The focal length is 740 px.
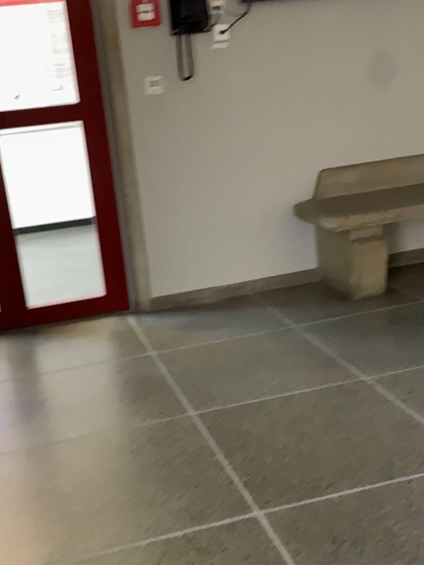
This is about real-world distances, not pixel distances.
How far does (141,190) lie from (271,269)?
858 millimetres

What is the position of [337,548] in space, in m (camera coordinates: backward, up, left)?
(-1.86, -0.67, -0.31)

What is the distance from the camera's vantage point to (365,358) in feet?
9.96

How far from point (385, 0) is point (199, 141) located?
123 centimetres

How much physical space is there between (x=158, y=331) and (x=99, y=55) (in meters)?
1.38

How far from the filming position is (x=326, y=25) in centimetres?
384

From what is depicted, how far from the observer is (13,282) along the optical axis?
372 cm

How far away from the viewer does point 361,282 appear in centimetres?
372

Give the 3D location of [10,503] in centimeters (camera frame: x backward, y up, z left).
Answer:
(-217, -66, 60)

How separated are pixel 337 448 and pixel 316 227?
1.66m

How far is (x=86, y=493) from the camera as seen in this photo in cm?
219

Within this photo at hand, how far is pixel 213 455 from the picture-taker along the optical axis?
2356mm

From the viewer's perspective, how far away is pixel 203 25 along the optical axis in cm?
364

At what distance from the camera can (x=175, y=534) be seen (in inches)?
77.7

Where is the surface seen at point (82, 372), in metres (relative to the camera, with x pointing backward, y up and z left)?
(-3.12, -0.38, 0.55)

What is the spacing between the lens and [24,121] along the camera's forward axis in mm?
3565

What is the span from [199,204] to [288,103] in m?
0.70
